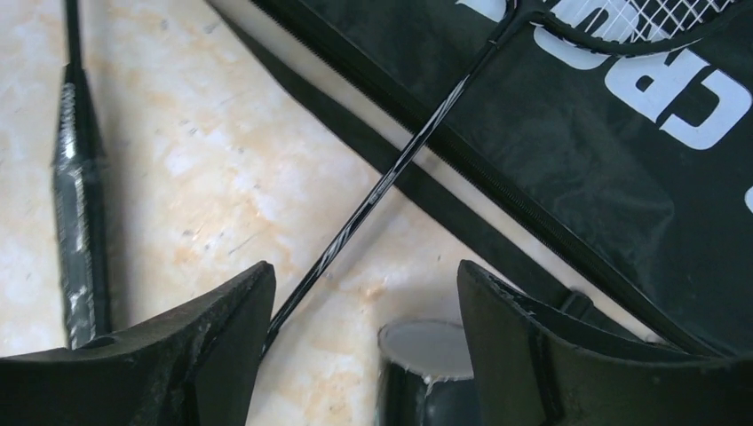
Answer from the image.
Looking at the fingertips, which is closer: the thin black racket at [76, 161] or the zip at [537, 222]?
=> the zip
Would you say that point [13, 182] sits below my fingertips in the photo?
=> no
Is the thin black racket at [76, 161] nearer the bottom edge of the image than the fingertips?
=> no
